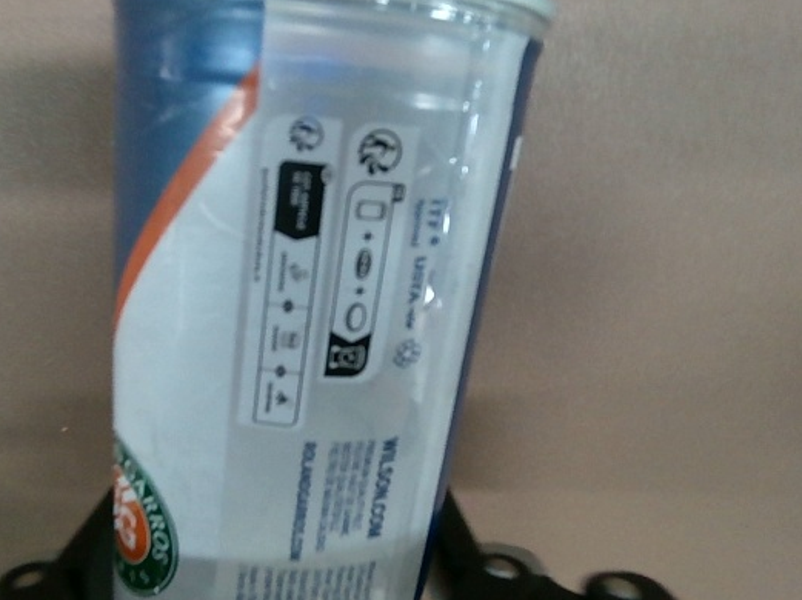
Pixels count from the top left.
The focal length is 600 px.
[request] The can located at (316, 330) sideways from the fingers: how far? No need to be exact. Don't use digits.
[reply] right by one centimetre
